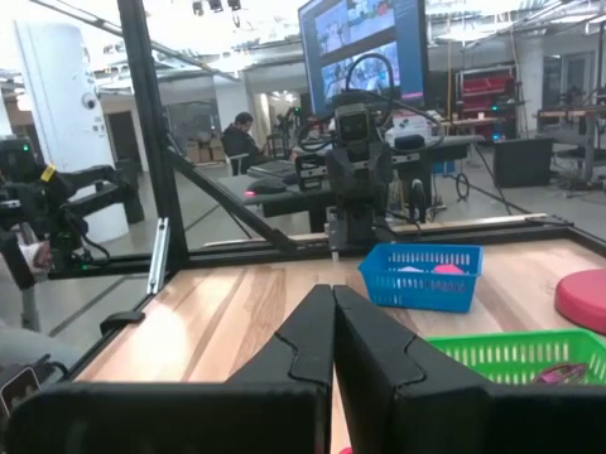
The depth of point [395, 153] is 23.7 inches.
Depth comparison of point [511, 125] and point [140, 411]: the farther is point [511, 125].
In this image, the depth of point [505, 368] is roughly 14.2 inches.
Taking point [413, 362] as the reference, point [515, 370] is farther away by 11.6 inches.
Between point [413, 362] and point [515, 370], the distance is 13.9 inches.
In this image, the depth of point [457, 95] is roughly 168.2 inches.
